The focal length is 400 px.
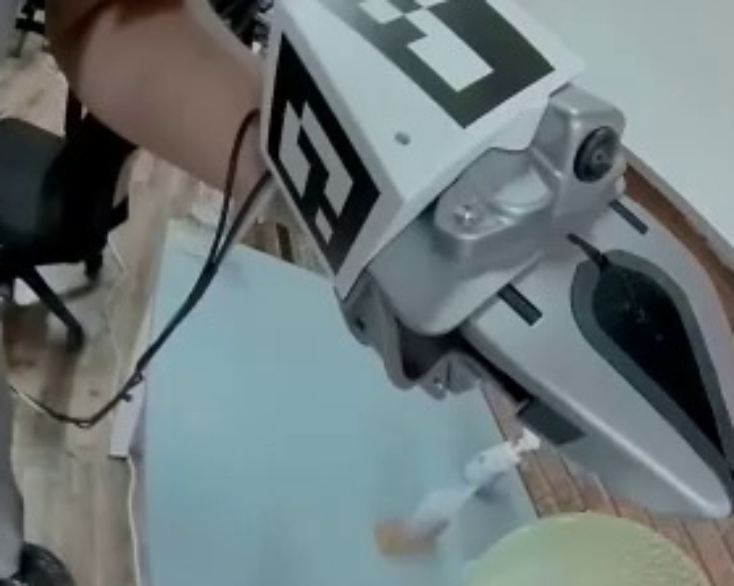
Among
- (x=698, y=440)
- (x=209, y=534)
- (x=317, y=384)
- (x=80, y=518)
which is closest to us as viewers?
(x=698, y=440)

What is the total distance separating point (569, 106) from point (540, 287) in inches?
2.17

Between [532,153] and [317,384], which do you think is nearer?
[532,153]

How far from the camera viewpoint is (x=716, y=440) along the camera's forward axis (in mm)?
88

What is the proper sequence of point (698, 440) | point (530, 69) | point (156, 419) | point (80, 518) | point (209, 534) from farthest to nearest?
point (80, 518), point (156, 419), point (209, 534), point (530, 69), point (698, 440)

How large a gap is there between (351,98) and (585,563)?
0.485 ft

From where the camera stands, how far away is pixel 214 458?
450mm

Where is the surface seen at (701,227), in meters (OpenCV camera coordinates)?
(0.629, -0.173, 0.636)

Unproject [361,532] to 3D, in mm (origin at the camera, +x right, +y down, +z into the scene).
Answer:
(-17, 320, 478)

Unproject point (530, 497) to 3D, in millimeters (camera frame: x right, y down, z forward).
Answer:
(367, 454, 764)

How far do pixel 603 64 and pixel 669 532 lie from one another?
3.775 feet

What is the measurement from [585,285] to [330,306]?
2.418ft

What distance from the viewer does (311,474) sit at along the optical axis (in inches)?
20.15

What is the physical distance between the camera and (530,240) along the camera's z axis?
0.118 metres

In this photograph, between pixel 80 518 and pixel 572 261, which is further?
pixel 80 518

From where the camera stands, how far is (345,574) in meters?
0.417

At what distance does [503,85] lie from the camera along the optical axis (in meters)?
0.109

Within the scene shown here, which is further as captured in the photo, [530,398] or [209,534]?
[209,534]

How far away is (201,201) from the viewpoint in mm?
650

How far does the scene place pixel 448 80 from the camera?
0.107m

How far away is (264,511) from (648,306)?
46.2 cm

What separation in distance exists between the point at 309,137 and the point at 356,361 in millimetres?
660

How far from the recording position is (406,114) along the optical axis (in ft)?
0.330
